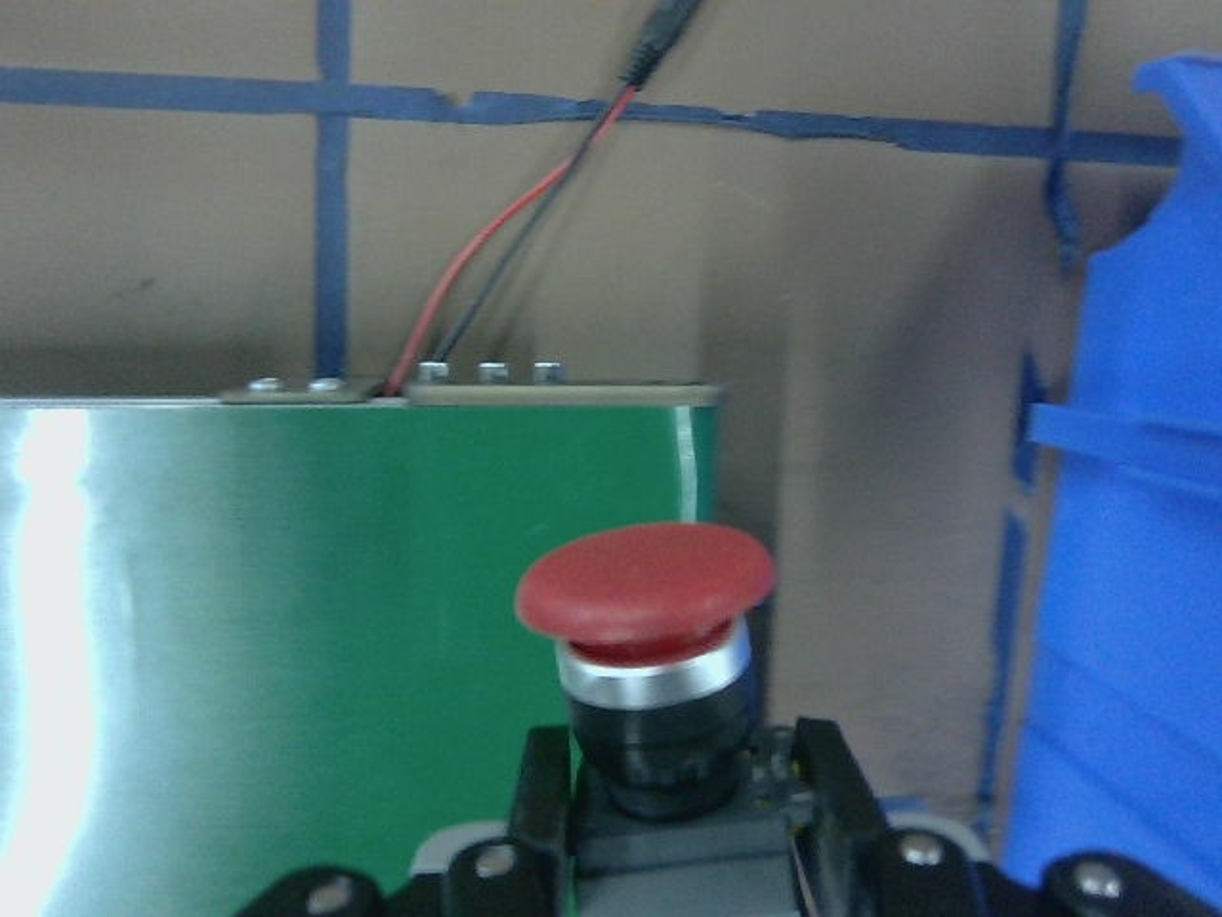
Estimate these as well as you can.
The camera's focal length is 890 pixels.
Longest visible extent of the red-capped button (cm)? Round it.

around 4 centimeters

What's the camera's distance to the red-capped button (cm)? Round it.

around 14 centimeters

